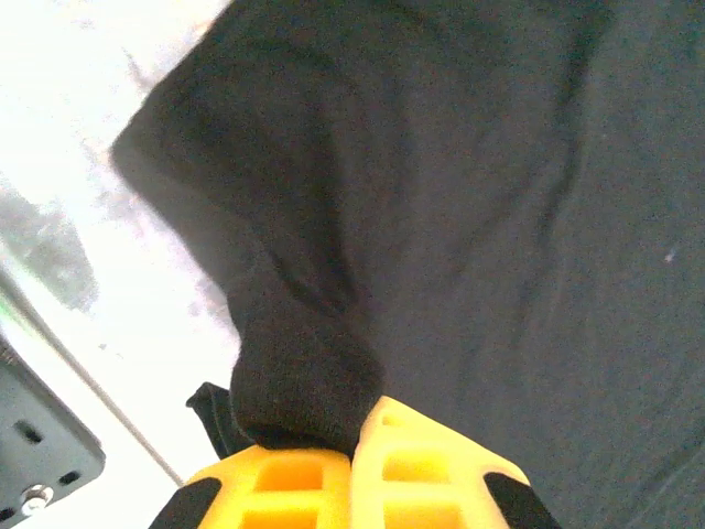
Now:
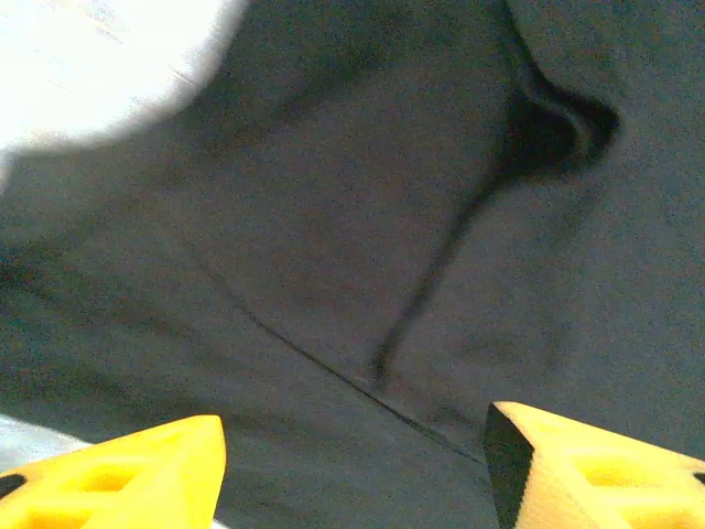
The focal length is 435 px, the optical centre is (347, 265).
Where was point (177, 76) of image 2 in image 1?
out of view
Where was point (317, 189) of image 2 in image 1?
[410, 70]
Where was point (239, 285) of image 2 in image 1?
[333, 129]
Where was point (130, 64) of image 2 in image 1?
out of view
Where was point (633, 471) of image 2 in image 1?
on the gripper
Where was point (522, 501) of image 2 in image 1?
on the gripper
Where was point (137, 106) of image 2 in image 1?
out of view
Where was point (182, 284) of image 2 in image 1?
[292, 114]
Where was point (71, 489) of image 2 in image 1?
on the gripper
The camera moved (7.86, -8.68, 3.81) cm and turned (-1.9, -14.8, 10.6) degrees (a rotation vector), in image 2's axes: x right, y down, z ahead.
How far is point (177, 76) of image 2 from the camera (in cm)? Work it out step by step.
In image 1: out of view, so can't triangulate
Depth by eye ≈ 14.7 cm
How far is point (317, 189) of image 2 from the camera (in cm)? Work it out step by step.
In image 1: (410, 70)
Lens distortion: small
Without the rotation = (410, 70) rotated by (1.9, 14.8, -10.6) degrees = (490, 19)
Parallax in x = 490 − 317 = 173 px
Pixels from centre = 490 − 347 = 143 px
Depth = (focal length × move right − pixels from centre × move ahead) ÷ parallax = (435 × 7.86 − 143 × 3.81) ÷ 173 = (3419.1 − 544.83) ÷ 173 = 2874.27 ÷ 173 = 16.6 cm
